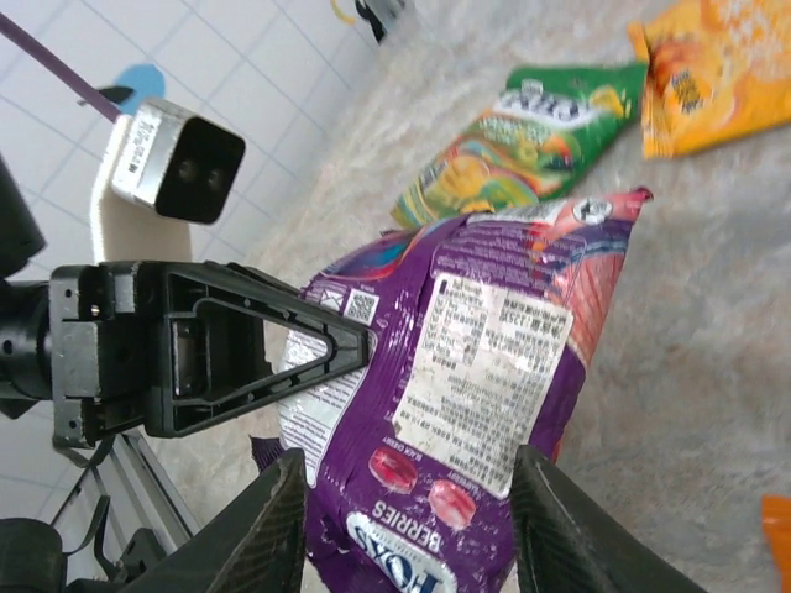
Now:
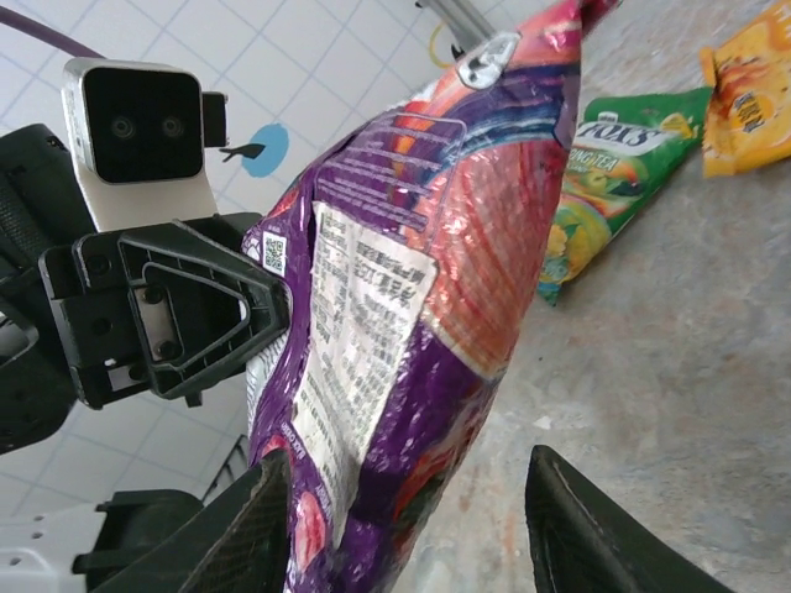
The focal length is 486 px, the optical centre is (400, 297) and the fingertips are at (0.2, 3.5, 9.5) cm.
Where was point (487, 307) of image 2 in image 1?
[596, 335]
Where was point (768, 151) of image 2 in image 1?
[708, 133]
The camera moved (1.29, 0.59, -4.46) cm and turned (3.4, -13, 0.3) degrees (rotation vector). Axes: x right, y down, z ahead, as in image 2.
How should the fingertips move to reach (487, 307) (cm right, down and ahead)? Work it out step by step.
In image 1: (596, 335)
Lens distortion: small
Corrected for the turn = (596, 335) rotated by (-3.4, 13, -0.3) degrees = (742, 370)
Parallax in x = 742 − 487 = 255 px
Pixels from centre = 742 − 400 = 342 px
Depth = (focal length × move right − pixels from centre × move ahead) / parallax = (486 × 1.29 − 342 × (-4.46)) / 255 = (626.94 − (-1525.32)) / 255 = 2152.26 / 255 = 8.4 cm
Right of the camera = (x − centre x) × depth / focal length = (487 − 400) × 8.4 / 486 = 1.5 cm
Down from the camera = (y − centre y) × depth / focal length = (307 − 297) × 8.4 / 486 = 0.2 cm
Offset = (right, down, depth) − fingertips = (1.5, 0.2, 8.4) − (0.2, 3.5, 9.5) = (1.3, -3.3, -1.1) cm
Between the fingers? no
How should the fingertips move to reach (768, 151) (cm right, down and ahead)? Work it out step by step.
In image 1: (708, 133)
Lens distortion: small
Corrected for the turn = (708, 133) rotated by (-3.4, 13, -0.3) degrees = (882, 133)
Parallax in x = 882 − 768 = 114 px
Pixels from centre = 882 − 400 = 482 px
Depth = (focal length × move right − pixels from centre × move ahead) / parallax = (486 × 1.29 − 482 × (-4.46)) / 114 = (626.94 − (-2149.72)) / 114 = 2776.66 / 114 = 24.4 cm
Right of the camera ≈ 18.8 cm
Down from the camera ≈ -7.5 cm
Offset = (right, down, depth) − fingertips = (18.8, -7.5, 24.4) − (0.2, 3.5, 9.5) = (18.6, -11.0, 14.9) cm
Between the fingers? no
